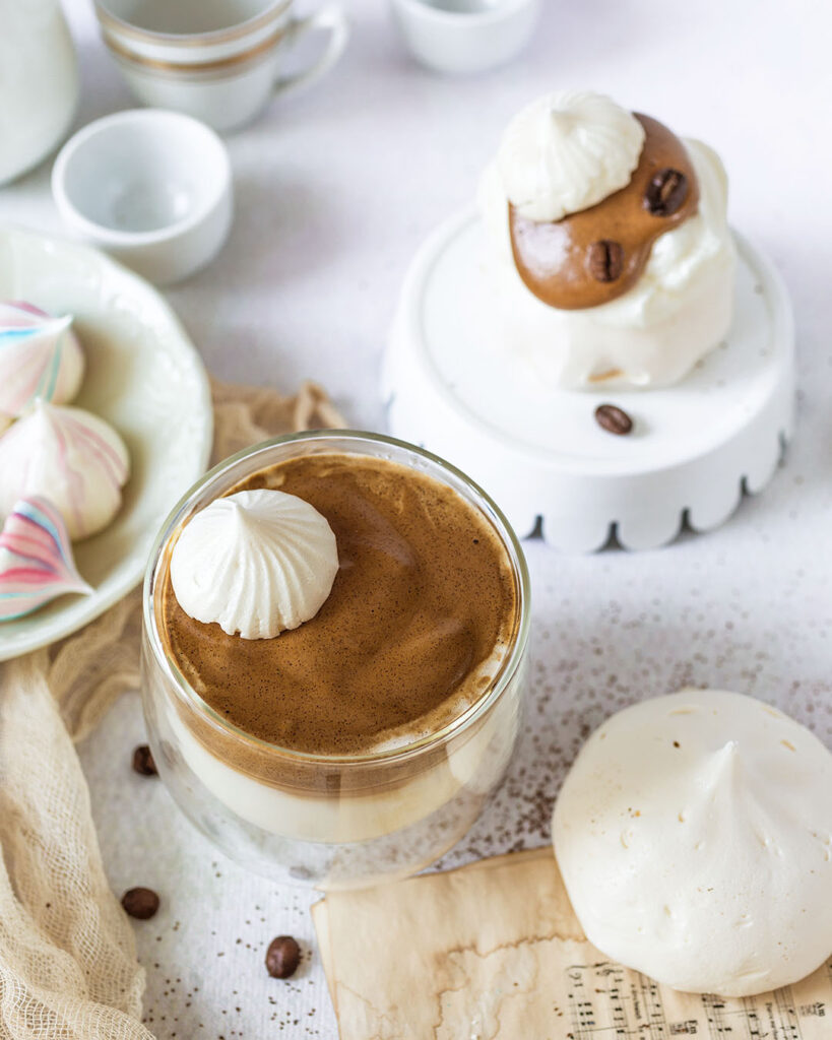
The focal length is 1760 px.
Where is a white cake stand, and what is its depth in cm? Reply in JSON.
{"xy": [564, 429], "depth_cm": 48.9}
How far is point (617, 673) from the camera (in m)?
0.48
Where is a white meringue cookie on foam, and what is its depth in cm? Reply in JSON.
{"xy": [254, 564], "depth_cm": 38.9}
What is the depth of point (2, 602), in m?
0.46
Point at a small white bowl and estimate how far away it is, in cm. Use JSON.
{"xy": [147, 191], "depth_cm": 56.6}
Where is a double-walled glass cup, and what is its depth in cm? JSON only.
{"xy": [329, 789], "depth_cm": 40.1}
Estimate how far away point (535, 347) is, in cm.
48.6
